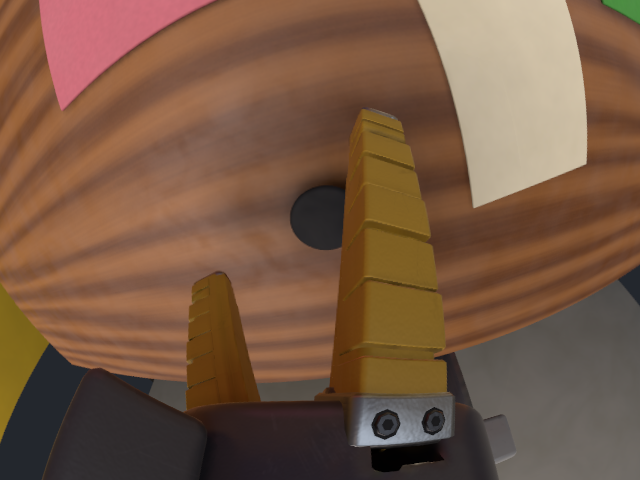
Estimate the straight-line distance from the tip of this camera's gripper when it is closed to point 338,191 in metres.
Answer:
0.037

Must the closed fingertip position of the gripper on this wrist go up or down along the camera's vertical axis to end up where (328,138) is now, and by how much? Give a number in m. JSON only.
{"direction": "up", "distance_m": 0.067}

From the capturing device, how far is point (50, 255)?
192 mm

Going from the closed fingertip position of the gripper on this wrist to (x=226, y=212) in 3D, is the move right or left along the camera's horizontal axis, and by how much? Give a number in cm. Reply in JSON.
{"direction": "left", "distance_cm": 6.6}

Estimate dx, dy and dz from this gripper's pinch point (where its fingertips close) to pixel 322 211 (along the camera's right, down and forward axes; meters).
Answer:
(-0.002, -0.026, 0.011)

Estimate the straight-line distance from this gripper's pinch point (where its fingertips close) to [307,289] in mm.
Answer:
71

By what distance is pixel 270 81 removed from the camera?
0.122 m

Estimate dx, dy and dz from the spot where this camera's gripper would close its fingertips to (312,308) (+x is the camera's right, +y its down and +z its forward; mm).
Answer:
(-10, 49, 75)

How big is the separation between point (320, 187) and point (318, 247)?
0.131 ft

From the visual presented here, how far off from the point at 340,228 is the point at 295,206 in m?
0.030

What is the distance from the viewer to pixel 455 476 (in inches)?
0.98

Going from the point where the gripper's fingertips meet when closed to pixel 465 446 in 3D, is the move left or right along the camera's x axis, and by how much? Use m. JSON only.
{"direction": "right", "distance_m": 0.022}

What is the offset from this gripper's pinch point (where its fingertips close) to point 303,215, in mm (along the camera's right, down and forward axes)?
(-13, -24, 12)

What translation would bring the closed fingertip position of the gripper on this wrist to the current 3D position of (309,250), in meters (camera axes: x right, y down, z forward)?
(-0.011, -0.002, 0.042)

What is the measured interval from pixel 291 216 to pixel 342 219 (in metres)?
0.030

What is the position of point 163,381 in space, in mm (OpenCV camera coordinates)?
(-1357, 1227, 1752)

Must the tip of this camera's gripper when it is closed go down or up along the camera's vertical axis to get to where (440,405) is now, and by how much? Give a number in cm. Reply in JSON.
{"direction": "down", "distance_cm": 1.8}

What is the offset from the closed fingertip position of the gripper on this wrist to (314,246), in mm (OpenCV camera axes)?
(-7, -5, 24)

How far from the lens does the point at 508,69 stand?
4.19 inches

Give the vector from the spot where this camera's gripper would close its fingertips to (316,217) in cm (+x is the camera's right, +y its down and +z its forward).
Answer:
(-0.5, -2.2, 1.3)
